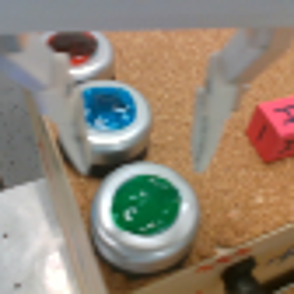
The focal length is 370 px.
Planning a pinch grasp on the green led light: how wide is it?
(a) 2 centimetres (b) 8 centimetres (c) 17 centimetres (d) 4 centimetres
(d) 4 centimetres
